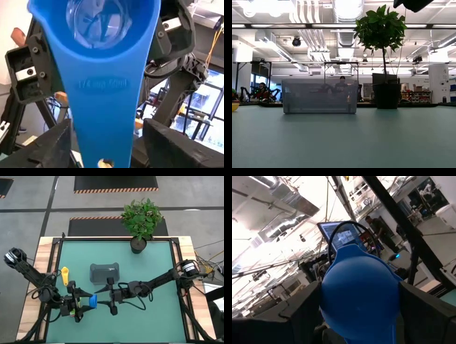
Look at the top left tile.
Input: Tell me how far the end effector's fingertips are from the blue cup at [96, 66]. [inches]
Output: 2 inches
